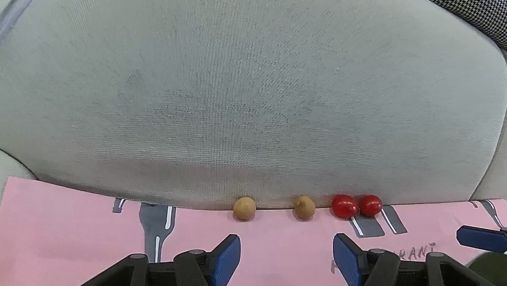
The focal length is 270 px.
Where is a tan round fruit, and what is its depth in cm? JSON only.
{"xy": [244, 209], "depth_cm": 30.9}
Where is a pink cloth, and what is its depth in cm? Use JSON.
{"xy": [285, 260], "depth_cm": 28.3}
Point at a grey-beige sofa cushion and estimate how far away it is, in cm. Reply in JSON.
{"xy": [249, 78], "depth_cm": 25.2}
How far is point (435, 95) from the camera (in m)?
0.307
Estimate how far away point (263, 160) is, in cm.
29.9
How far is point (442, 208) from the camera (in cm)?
39.5
